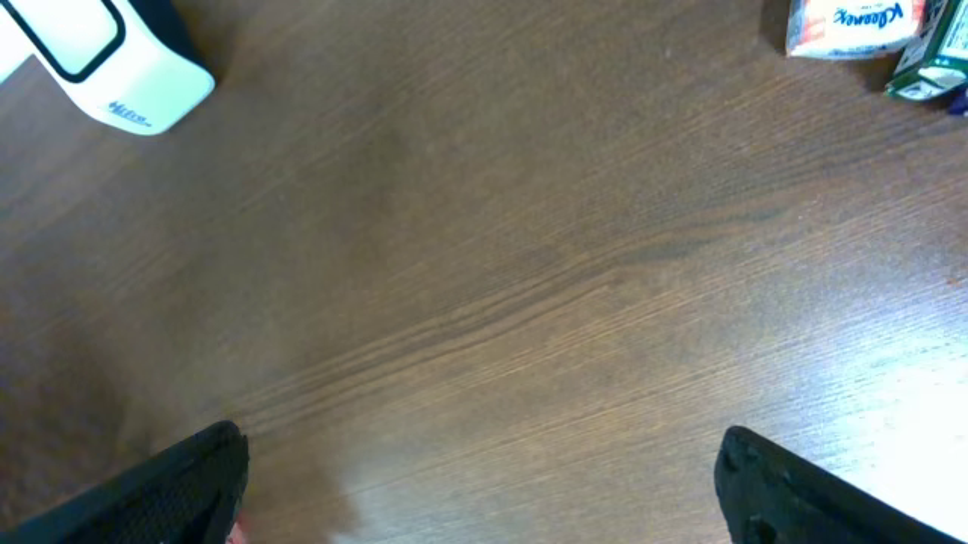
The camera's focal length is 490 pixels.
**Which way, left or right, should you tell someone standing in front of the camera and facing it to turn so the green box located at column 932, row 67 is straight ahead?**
Left

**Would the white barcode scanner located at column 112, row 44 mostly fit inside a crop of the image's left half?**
Yes

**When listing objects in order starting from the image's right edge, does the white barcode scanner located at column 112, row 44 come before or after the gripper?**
After

